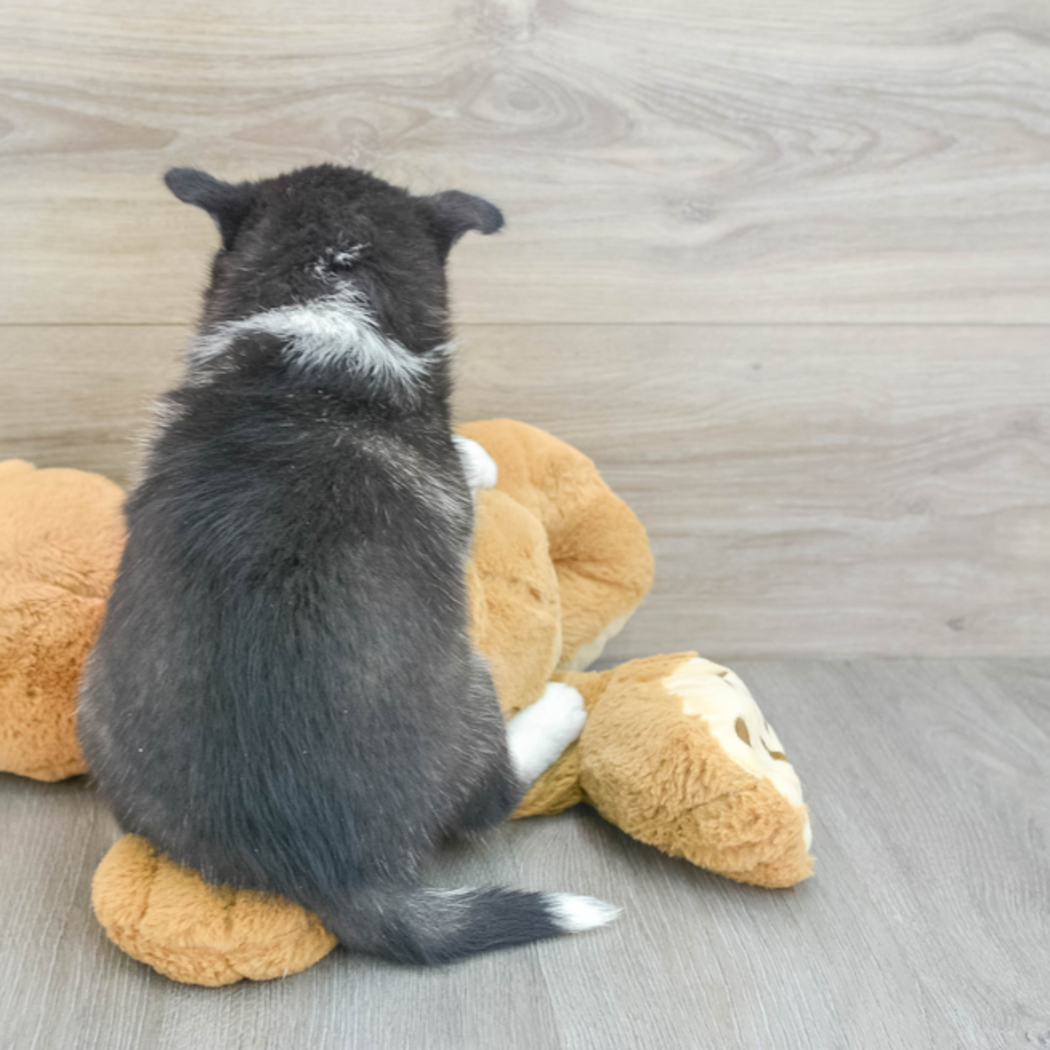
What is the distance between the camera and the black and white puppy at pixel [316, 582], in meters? approx. 0.506 meters
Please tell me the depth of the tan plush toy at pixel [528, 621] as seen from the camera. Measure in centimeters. approx. 59.8 centimeters
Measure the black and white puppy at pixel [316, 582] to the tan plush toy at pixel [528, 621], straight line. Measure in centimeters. approx. 12.7 centimeters
